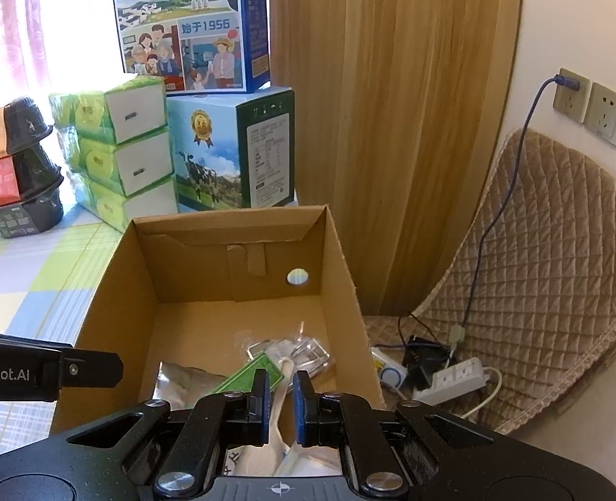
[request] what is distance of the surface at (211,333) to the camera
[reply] About 39.1 centimeters.
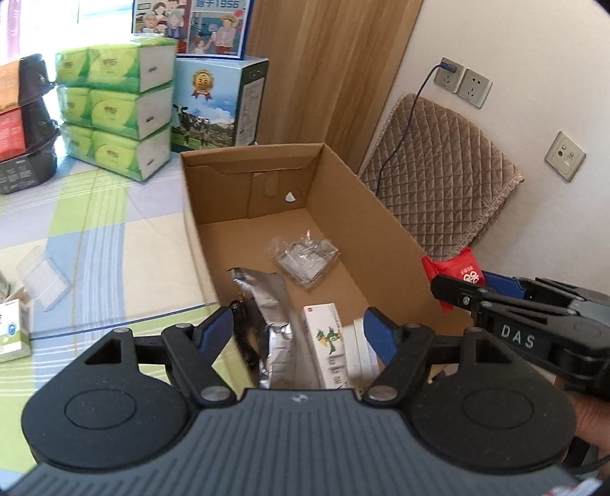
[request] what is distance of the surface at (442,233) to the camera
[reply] About 67.2 centimeters.
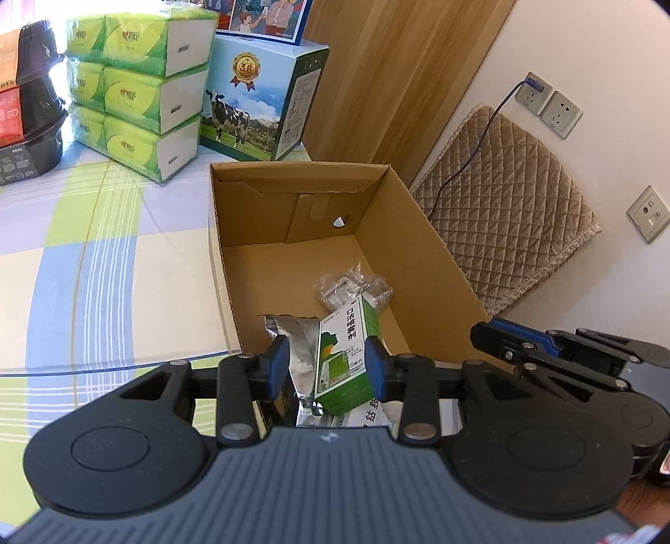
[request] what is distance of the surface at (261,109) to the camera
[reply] About 40.5 centimeters.
